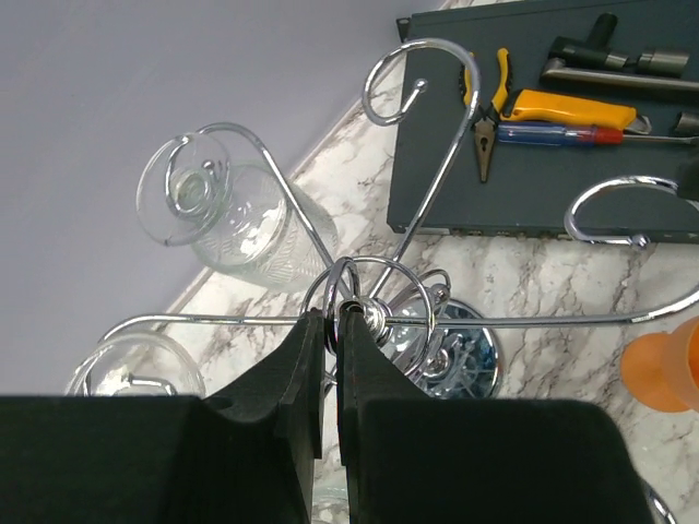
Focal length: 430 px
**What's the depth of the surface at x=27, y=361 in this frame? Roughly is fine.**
49 centimetres

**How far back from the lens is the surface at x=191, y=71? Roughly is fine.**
41 centimetres

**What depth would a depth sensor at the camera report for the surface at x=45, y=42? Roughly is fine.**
31 centimetres

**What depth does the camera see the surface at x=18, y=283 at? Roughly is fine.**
42 centimetres

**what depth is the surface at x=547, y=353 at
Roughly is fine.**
45 centimetres

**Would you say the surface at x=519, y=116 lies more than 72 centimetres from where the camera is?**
No

